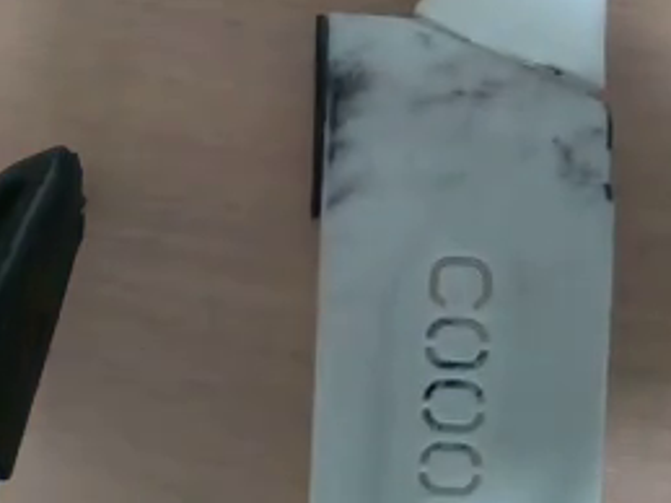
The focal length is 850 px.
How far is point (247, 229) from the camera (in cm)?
15.6
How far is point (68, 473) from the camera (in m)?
0.151
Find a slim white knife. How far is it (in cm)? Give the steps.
Pixel: (465, 128)
Edge pixels: (317, 177), (609, 191)
Span in pixels = √((609 − 317)² + (191 − 177)²) = 292 px
Actual span ≈ 4.8 cm
Distance = focal length × actual span / span in pixels = 850 × 4.8 / 292 = 14.0 cm
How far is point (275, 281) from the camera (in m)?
0.155
